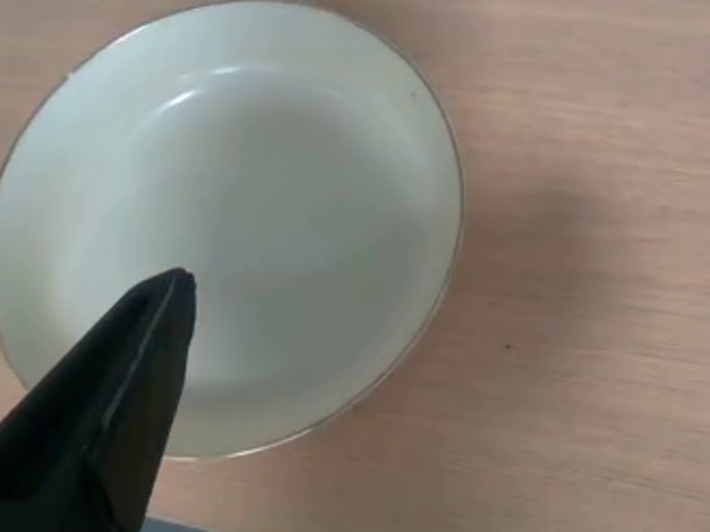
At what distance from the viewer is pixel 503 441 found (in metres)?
0.190

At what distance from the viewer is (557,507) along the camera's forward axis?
18.2 centimetres

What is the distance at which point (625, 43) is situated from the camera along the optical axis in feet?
0.690

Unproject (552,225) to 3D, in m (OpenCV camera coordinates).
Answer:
(0.059, -0.012, 0.204)

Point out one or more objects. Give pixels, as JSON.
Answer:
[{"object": "dish", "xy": [244, 182]}]

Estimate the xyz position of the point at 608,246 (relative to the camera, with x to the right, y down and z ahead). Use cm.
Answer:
(7.4, -0.6, 19.9)

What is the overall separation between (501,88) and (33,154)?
145mm

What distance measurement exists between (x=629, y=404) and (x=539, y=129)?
8.6 cm

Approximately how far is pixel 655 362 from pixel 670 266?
0.028 meters

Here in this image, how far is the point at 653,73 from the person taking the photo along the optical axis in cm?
20.6

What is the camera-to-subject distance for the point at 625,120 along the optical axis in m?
0.206

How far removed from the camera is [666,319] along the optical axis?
19.0 cm

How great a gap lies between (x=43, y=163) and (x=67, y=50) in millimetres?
58

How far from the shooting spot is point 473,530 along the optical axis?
0.186 meters

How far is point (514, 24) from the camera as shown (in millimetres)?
220
